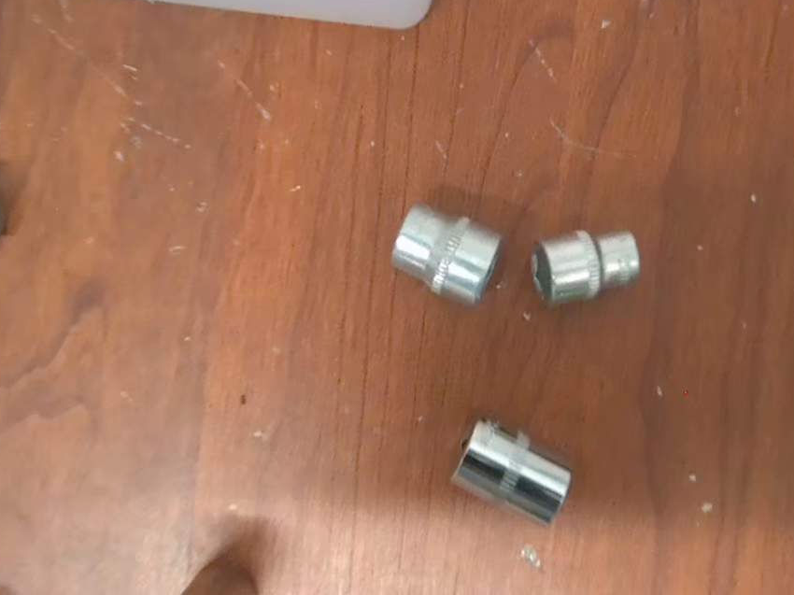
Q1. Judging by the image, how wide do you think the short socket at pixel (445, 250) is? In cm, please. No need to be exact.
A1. 2 centimeters

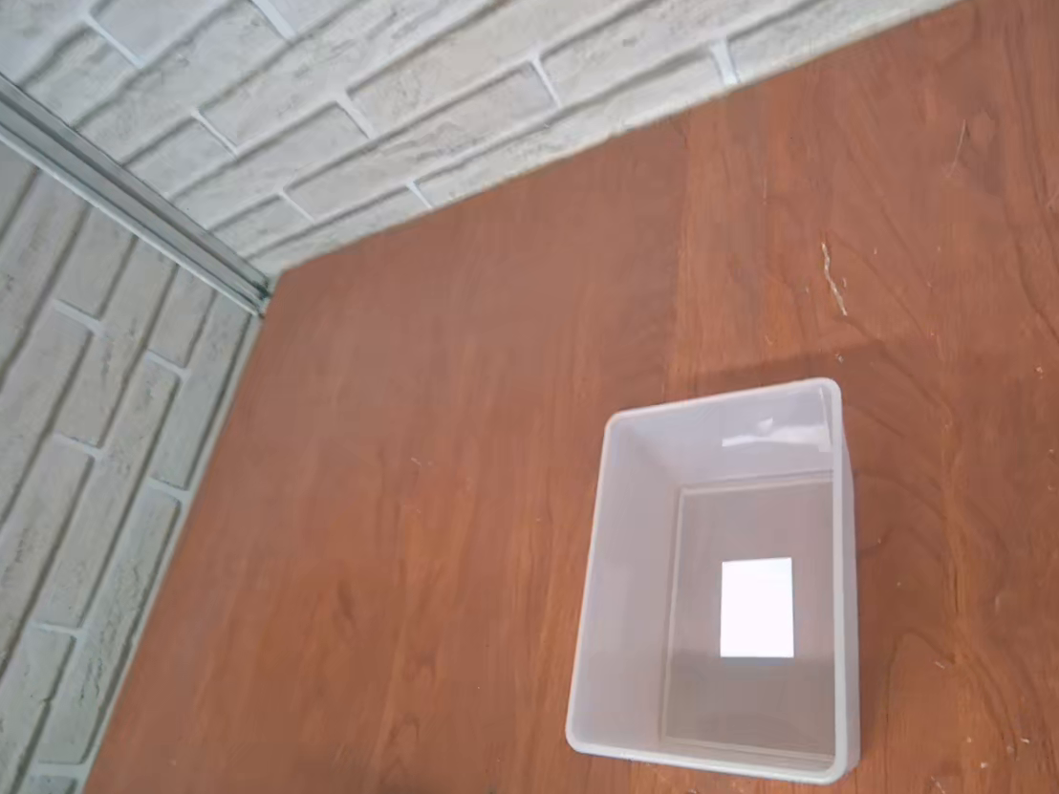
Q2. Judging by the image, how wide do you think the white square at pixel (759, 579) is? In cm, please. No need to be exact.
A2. 3 centimeters

